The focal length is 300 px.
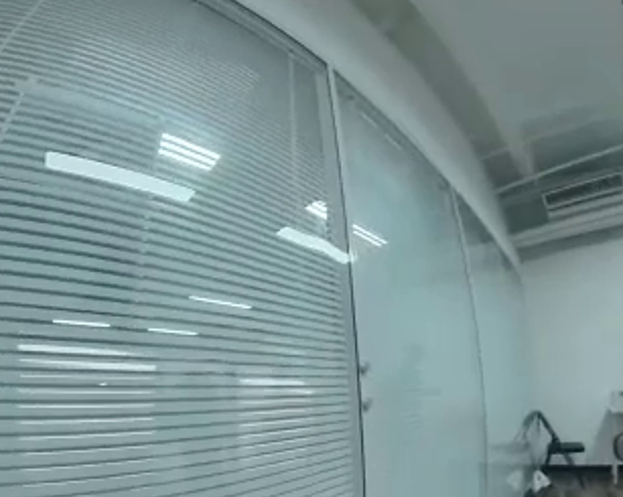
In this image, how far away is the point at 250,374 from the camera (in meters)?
0.541

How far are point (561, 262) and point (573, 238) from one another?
0.313 m

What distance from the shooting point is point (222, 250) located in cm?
59.9

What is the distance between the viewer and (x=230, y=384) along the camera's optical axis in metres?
0.505

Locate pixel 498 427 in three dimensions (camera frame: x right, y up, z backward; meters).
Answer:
(1.193, -1.019, -1.504)

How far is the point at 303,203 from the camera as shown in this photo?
0.822 meters

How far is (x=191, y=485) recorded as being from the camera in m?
0.378

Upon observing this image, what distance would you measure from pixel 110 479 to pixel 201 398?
200 mm

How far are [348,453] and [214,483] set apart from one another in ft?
1.221

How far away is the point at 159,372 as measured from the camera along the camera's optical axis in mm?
428

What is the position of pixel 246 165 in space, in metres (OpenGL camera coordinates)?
(-0.146, 0.195, -0.726)

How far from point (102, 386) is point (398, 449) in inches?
32.85

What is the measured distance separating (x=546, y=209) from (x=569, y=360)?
165.8cm

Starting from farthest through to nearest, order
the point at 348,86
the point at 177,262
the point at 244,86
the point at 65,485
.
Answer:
the point at 348,86, the point at 244,86, the point at 177,262, the point at 65,485

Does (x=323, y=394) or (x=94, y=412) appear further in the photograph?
(x=323, y=394)

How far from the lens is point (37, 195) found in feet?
1.297

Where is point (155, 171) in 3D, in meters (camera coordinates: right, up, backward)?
(-0.284, 0.156, -0.556)

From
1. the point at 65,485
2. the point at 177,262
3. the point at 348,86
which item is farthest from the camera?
the point at 348,86

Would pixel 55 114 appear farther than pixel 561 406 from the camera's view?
No

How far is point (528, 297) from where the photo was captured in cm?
301.1

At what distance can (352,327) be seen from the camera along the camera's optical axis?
0.799 m

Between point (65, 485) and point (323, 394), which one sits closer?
point (65, 485)

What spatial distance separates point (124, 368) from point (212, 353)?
0.155 m
